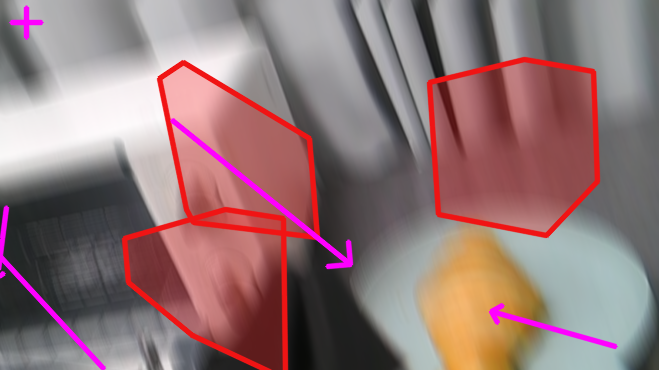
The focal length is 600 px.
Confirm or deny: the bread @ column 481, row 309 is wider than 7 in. no
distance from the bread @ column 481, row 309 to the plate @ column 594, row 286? 3.8 in
